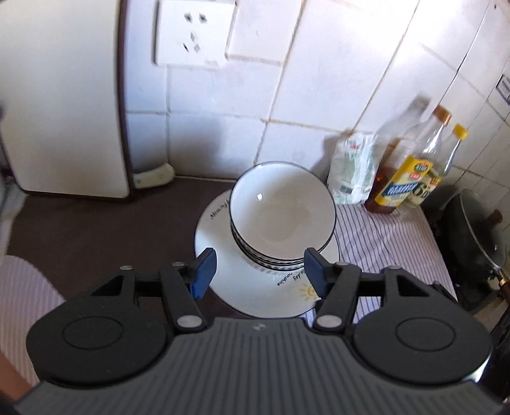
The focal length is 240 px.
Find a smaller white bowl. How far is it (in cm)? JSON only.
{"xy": [282, 209], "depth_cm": 27.4}
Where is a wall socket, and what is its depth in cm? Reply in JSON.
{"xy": [193, 29], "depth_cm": 22.6}
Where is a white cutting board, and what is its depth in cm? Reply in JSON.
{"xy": [59, 125], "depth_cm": 24.4}
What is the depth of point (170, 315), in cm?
6.5
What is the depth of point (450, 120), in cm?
35.1
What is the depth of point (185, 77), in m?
0.283
